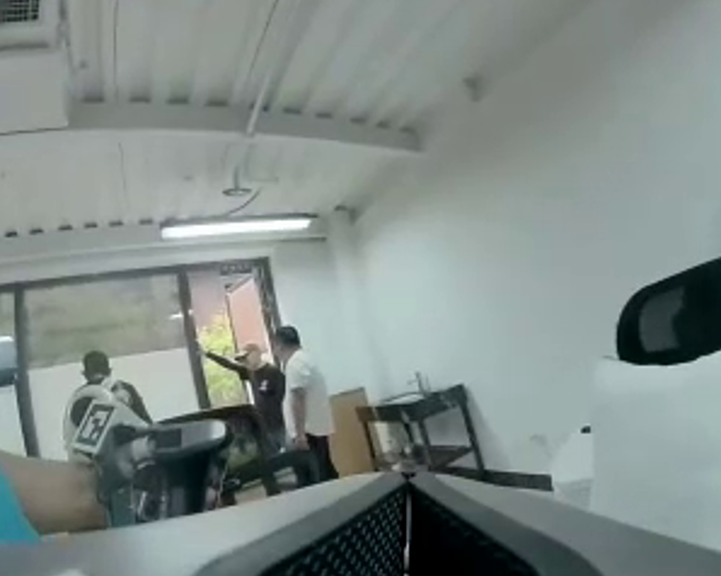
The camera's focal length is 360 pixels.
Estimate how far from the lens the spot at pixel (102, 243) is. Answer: About 116.0 inches from the camera.
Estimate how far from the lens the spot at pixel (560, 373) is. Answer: About 75.4 inches from the camera.
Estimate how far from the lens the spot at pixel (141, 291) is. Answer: About 133.2 inches from the camera.
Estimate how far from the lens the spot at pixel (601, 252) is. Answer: About 64.6 inches from the camera.
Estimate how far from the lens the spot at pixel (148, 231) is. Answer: About 123.4 inches from the camera.
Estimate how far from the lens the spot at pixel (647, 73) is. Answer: About 51.0 inches from the camera.
